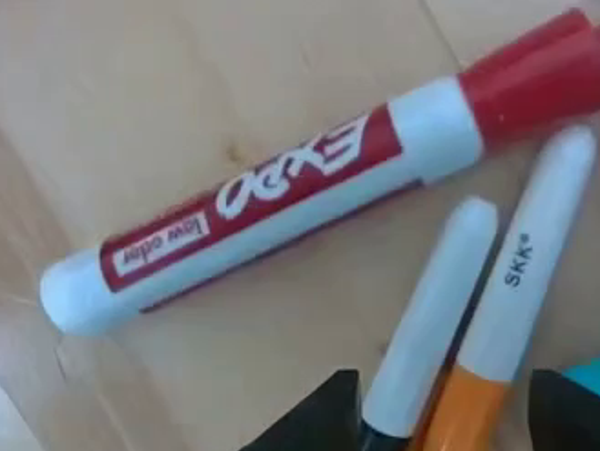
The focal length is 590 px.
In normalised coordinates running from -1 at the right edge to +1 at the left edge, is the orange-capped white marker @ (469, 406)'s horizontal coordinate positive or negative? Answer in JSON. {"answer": "negative"}
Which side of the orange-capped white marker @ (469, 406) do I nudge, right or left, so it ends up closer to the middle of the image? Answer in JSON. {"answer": "right"}
